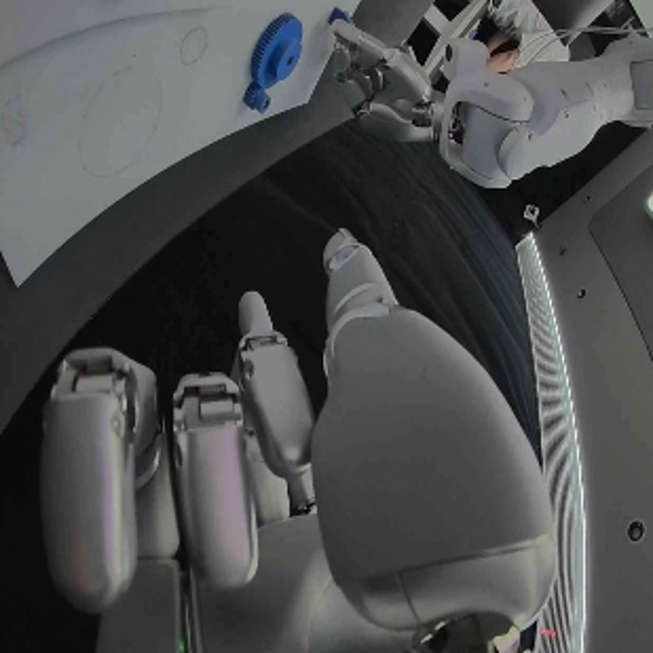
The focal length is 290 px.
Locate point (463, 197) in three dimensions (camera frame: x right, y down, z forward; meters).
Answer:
(1.123, -0.864, 2.103)

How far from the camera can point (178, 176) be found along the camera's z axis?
24.1cm

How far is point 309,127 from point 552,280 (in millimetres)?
2450

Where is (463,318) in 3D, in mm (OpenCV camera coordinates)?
(697, -41, 1345)

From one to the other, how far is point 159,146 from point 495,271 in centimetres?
221.1

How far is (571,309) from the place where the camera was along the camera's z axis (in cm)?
162.0

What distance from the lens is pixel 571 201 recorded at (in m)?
2.165

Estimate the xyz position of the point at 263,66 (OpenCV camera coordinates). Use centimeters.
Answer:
(-5.5, -18.0, 20.6)

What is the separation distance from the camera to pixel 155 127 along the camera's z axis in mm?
161

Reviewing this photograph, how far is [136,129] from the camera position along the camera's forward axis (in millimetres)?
146

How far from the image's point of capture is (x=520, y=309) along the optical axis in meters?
1.967

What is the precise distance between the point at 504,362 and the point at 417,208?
86.6 cm

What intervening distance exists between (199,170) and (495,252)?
7.854 feet

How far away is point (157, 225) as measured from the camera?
25.5cm

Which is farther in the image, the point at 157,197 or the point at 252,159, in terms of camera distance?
the point at 252,159

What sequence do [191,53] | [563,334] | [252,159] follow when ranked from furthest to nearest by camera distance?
[563,334] → [252,159] → [191,53]

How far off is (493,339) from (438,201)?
2.585ft

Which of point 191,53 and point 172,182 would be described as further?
point 172,182

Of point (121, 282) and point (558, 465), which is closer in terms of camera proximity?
point (121, 282)

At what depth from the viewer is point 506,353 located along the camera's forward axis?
1498 millimetres

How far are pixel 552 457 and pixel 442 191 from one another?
155.5cm

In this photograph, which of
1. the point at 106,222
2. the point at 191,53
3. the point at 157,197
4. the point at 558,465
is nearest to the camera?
the point at 191,53

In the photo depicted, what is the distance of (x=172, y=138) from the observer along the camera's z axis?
0.184 m
